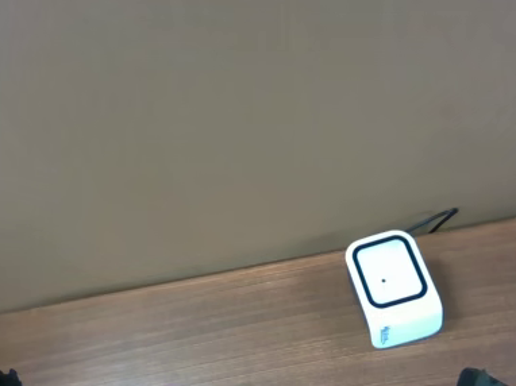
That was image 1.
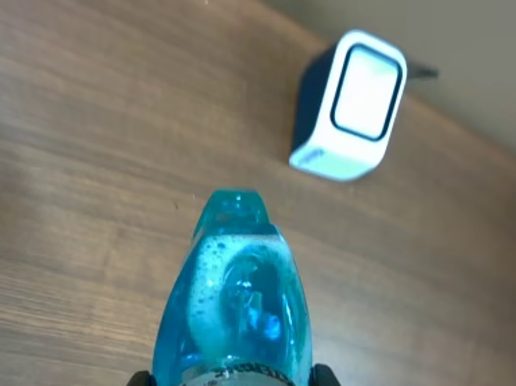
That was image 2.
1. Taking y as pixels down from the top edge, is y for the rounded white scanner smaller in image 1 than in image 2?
No.
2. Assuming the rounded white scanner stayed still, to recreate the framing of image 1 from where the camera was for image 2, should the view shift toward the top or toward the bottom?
Toward the top.
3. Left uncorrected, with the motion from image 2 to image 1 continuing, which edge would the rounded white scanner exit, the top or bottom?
Bottom.
